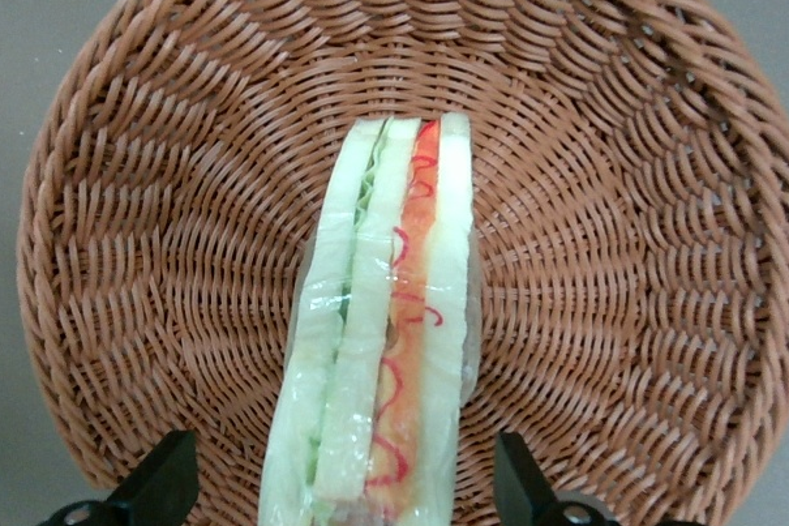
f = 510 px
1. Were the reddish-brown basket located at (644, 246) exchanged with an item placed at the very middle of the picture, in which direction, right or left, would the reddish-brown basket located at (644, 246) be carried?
Left.
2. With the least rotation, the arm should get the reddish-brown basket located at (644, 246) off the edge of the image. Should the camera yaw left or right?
Left.
